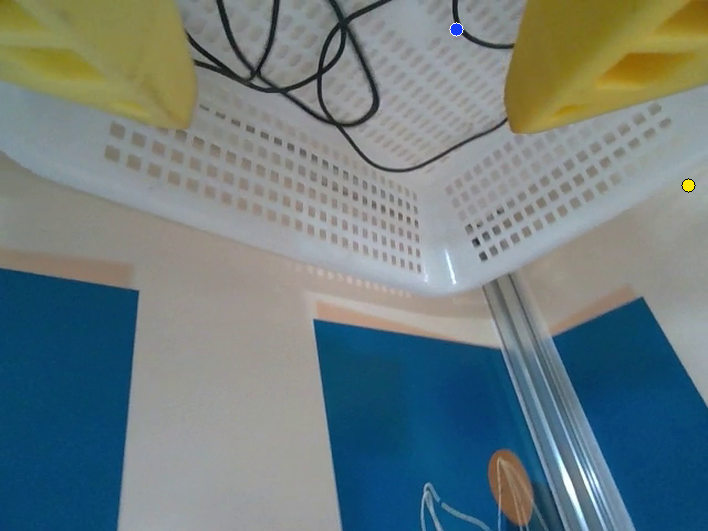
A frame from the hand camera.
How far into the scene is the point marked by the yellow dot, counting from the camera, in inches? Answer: 15.9 in
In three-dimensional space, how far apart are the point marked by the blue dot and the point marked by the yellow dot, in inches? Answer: 11.5 in
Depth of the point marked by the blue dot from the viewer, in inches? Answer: 10.8 in
